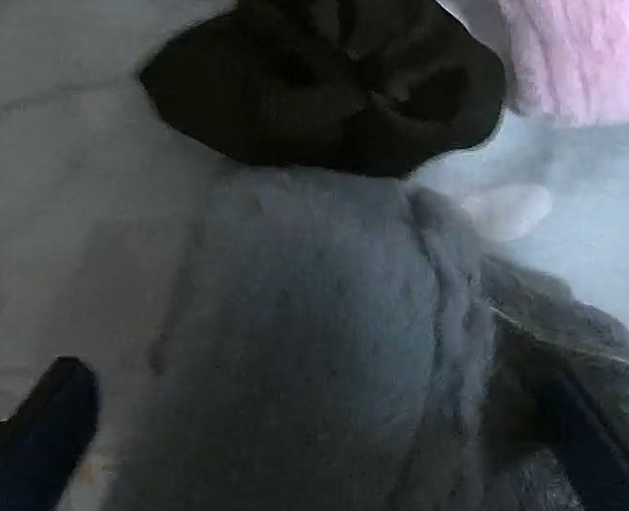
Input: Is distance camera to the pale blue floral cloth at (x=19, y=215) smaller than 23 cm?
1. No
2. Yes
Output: 2. Yes
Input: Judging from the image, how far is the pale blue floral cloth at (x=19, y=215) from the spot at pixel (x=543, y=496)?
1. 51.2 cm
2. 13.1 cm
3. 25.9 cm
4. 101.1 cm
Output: 2. 13.1 cm
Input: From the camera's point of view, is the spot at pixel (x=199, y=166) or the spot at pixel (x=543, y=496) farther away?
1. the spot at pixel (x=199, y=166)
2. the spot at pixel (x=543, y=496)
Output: 1. the spot at pixel (x=199, y=166)
